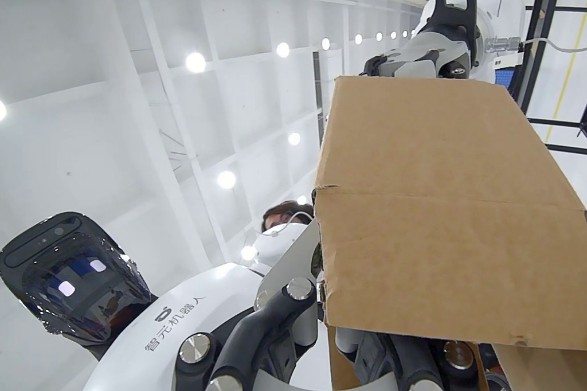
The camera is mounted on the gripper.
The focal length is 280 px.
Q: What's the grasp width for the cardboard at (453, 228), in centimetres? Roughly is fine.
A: 7
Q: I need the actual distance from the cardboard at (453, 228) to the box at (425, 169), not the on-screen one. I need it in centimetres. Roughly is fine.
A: 2
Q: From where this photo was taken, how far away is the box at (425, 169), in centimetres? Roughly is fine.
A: 8
